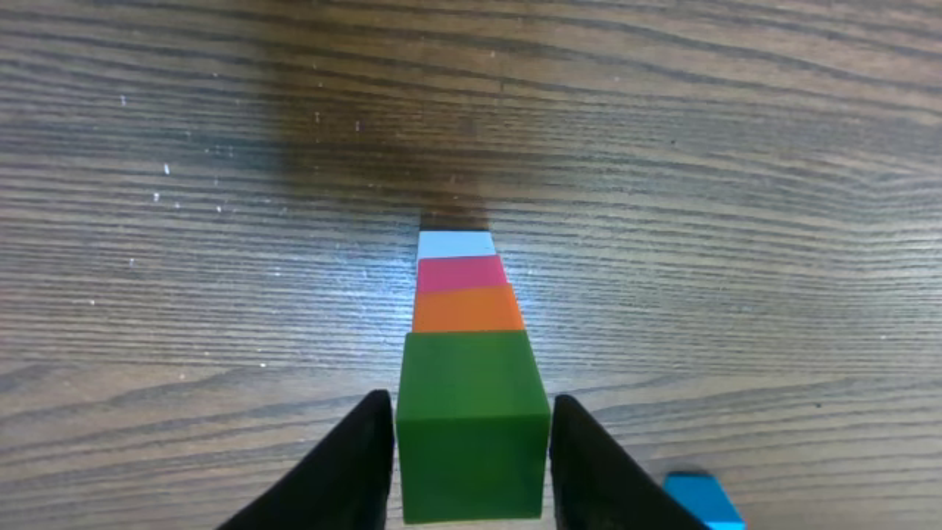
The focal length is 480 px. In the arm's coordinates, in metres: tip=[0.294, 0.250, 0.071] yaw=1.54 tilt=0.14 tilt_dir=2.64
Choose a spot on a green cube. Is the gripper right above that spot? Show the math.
Green cube: pixel (473, 410)
Where the gripper would land: (470, 418)
Offset right in the picture ≈ -0.001 m
Offset up in the picture ≈ 0.012 m
Picture right, in the arm's axes = (cos(yaw), sin(yaw)) = (cos(1.54), sin(1.54)) = (0.031, 1.000)
Picture up, in the arm's axes = (-sin(yaw), cos(yaw)) = (-1.000, 0.031)
Move = offset right × picture right + offset up × picture up = -0.001 × (0.031, 1.000) + 0.012 × (-1.000, 0.031) = (-0.012, -0.001) m
Goal = tip + move = (0.294, 0.250) + (-0.012, -0.001) = (0.282, 0.249) m
Length of the move = √((-0.012)² + (-0.001)²) = 0.012 m
Lined up (within 0.02 m)? 0.012 < 0.02, so yes
